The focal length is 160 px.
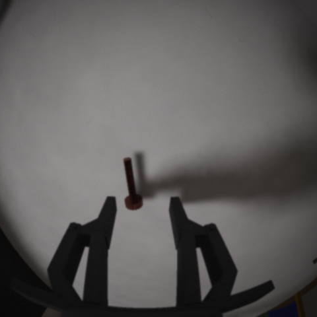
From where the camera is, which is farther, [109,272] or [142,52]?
[109,272]

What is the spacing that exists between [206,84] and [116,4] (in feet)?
0.28

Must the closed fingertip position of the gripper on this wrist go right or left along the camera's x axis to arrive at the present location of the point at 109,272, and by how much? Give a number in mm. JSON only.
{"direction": "left", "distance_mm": 63}

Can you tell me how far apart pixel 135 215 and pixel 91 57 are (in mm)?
135

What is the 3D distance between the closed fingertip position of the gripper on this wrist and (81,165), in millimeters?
63

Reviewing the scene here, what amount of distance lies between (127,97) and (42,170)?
121 millimetres

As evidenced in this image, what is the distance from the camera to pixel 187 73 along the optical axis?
87mm

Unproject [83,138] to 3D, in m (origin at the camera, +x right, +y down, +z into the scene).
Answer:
(-0.059, -0.016, 0.114)

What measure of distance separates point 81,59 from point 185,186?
0.404 feet

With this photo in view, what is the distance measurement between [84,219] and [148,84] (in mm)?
152

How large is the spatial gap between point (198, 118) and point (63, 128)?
0.11 m

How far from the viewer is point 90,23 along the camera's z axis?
77mm

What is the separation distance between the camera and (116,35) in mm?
81

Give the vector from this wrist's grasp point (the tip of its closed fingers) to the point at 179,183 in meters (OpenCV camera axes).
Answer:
(0.027, -0.016, 0.003)

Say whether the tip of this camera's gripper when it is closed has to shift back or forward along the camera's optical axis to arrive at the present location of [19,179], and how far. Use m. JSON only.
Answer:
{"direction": "forward", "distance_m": 0.039}

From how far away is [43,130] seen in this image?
0.12 m

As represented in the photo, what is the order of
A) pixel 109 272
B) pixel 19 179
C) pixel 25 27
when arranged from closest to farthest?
1. pixel 25 27
2. pixel 19 179
3. pixel 109 272

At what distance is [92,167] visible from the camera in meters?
0.12

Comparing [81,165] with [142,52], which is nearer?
[142,52]

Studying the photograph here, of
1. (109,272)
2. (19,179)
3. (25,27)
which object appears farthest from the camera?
(109,272)

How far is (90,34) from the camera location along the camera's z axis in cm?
8.1

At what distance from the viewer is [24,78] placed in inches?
3.87

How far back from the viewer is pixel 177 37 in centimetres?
7.8

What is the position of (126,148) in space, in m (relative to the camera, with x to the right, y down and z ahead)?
(-0.023, -0.007, 0.112)

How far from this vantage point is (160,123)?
10.1cm

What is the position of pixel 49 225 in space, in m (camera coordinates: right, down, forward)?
(-0.158, 0.100, 0.178)

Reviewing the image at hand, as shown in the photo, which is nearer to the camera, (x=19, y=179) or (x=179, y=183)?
(x=179, y=183)
